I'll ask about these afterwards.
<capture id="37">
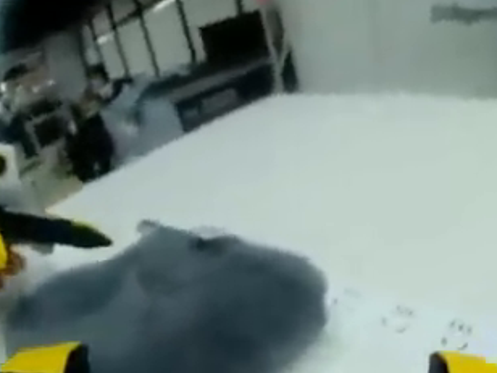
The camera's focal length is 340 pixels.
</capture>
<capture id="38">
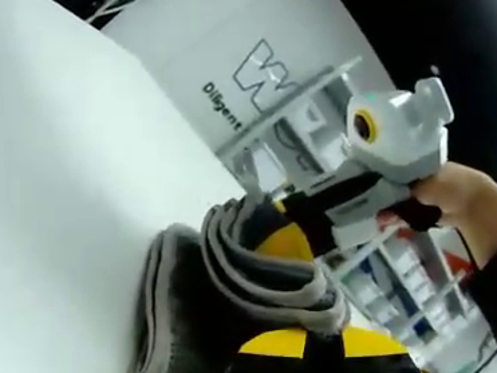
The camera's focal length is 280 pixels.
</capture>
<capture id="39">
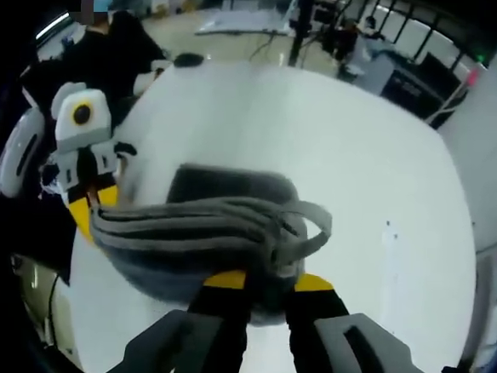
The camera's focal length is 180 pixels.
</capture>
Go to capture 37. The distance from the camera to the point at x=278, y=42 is 2.43 meters.
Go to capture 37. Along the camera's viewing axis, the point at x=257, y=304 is 0.18 meters out.
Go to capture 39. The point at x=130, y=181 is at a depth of 0.27 meters.
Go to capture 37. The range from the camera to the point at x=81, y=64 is 5.11 meters.
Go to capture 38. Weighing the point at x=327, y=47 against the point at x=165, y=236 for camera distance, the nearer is the point at x=165, y=236.
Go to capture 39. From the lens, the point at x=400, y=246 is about 0.24 meters away.
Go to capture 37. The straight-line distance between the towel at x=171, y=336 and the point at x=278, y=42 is 2.57 meters.
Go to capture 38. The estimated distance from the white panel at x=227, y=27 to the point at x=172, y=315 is 2.67 meters.
